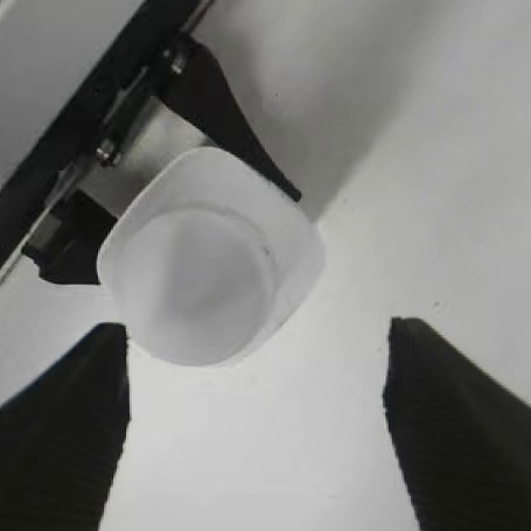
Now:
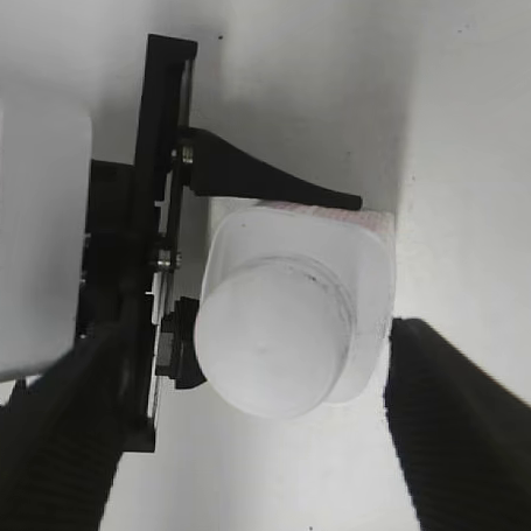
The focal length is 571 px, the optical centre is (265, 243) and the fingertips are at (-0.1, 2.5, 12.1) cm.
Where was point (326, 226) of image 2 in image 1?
[286, 207]
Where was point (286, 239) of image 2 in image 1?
[245, 200]
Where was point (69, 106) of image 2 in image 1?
out of view
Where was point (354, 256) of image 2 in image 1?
[298, 245]
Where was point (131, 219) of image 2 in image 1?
[93, 91]
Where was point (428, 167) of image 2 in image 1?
[362, 200]
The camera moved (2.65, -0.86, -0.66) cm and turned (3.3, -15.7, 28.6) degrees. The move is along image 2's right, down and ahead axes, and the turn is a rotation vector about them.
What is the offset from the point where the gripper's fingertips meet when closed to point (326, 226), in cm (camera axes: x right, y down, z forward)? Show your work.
Same point in image 1: (286, 207)
Lens distortion: small
Without the rotation = (286, 207) rotated by (-3.3, 15.7, -28.6) degrees = (428, 192)
Parallax in x = 428 - 326 = 102 px
Pixels from centre = 428 - 265 = 163 px
Depth = (focal length * move right - pixels from centre * move ahead) / parallax = (571 * 2.65 - 163 * (-0.66)) / 102 = (1513.15 - (-107.58)) / 102 = 1620.73 / 102 = 15.9 cm
Right of the camera = (x - centre x) * depth / focal length = (326 - 265) * 15.9 / 571 = 1.7 cm
Down from the camera = (y - centre y) * depth / focal length = (226 - 243) * 15.9 / 571 = -0.5 cm
Offset = (right, down, depth) - fingertips = (1.7, -0.5, 15.9) - (-0.1, 2.5, 12.1) = (1.8, -3.0, 3.8) cm
Would closing now pinch that exact spot? no
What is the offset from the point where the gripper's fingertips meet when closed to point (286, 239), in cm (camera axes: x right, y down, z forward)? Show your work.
Same point in image 1: (245, 200)
Lens distortion: small
Without the rotation = (245, 200) rotated by (-3.3, 15.7, -28.6) degrees = (387, 207)
Parallax in x = 387 - 286 = 101 px
Pixels from centre = 387 - 265 = 122 px
Depth = (focal length * move right - pixels from centre * move ahead) / parallax = (571 * 2.65 - 122 * (-0.66)) / 101 = (1513.15 - (-80.52)) / 101 = 1593.67 / 101 = 15.8 cm
Right of the camera = (x - centre x) * depth / focal length = (286 - 265) * 15.8 / 571 = 0.6 cm
Down from the camera = (y - centre y) * depth / focal length = (239 - 243) * 15.8 / 571 = -0.1 cm
Offset = (right, down, depth) - fingertips = (0.6, -0.1, 15.8) - (-0.1, 2.5, 12.1) = (0.7, -2.6, 3.7) cm
Would closing now pinch that exact spot? no
